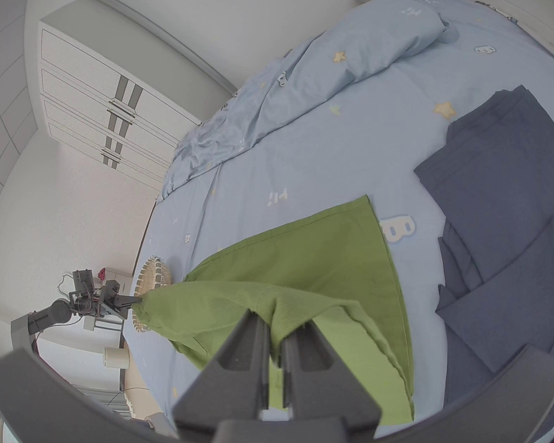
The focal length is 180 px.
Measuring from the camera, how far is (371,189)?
0.247 metres

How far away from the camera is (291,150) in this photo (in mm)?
398

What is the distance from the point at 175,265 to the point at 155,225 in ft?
1.944

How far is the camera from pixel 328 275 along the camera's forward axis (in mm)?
241

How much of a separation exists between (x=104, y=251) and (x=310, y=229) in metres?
3.308

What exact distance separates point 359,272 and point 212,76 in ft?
5.599

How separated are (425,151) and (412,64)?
235 mm

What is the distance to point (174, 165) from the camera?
3.059 ft

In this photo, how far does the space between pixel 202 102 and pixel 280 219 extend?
1285 mm

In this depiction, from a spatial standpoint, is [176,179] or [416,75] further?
[176,179]

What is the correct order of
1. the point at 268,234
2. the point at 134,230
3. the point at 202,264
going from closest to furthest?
the point at 268,234
the point at 202,264
the point at 134,230

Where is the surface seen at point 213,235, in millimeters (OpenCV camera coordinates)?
(-176, 39, 488)

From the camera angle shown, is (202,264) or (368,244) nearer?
(368,244)

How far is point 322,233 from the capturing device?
0.884 ft

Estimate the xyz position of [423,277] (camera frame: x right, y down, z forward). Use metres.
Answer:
(0.165, 0.066, 0.171)

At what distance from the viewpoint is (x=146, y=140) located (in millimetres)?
1271

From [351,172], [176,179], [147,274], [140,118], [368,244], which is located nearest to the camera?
[368,244]

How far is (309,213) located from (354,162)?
0.374 feet

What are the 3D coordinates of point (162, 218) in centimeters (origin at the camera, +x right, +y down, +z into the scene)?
(-64.6, -0.8, 92.9)

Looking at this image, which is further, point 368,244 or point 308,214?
point 308,214

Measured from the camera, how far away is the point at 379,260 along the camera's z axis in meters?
0.208

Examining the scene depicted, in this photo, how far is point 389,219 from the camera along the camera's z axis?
8.60 inches

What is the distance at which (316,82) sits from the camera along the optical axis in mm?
367
